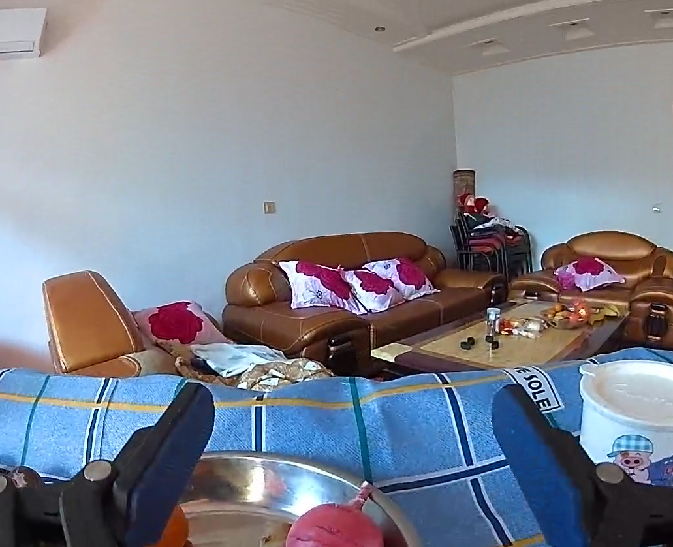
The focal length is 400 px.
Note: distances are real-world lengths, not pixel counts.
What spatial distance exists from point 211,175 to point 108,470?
2779mm

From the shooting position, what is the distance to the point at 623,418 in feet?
0.541

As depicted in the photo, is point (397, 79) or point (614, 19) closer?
point (614, 19)

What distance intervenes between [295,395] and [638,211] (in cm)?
405.6

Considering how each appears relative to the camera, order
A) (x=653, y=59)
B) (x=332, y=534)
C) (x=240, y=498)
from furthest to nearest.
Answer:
(x=653, y=59), (x=240, y=498), (x=332, y=534)

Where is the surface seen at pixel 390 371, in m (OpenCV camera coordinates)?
(0.209, 0.384, 1.538)

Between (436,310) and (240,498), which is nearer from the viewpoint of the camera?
(240,498)

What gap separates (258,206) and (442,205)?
2257mm

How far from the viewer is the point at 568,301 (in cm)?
185.8

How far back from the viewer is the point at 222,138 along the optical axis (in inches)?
104.74

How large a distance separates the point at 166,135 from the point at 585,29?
3.803 meters

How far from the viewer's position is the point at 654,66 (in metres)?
2.652

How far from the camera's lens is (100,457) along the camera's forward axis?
26.9 cm

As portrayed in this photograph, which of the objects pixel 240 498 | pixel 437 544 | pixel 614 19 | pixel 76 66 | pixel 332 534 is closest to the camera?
pixel 332 534

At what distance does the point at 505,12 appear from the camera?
2.852 metres

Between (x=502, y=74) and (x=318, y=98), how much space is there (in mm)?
2347

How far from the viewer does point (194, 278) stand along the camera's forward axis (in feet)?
8.465

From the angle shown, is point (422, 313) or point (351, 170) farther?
point (351, 170)

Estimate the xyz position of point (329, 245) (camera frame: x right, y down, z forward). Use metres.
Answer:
(-0.050, -0.210, 3.050)

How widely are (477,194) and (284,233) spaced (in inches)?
98.56

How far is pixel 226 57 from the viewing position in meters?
2.618

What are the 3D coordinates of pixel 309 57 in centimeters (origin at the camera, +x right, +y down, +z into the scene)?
(-24.4, -186.0, 310.4)

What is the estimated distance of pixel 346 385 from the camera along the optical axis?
0.341 metres
